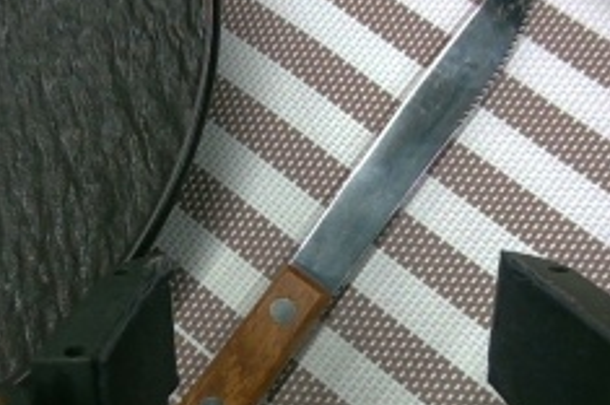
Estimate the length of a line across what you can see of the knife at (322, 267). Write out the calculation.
Actual size ≈ 1.3 cm
Edges: (300, 251), (346, 285)
Apparent size = √((346 − 300)² + (285 − 251)²) = 57 px
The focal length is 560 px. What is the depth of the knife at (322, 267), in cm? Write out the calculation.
Depth = focal length × actual size / apparent size = 560 × 1.3 / 57 = 12.8 cm
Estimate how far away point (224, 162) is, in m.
0.14
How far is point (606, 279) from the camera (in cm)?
13.2
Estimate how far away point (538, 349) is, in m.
0.08
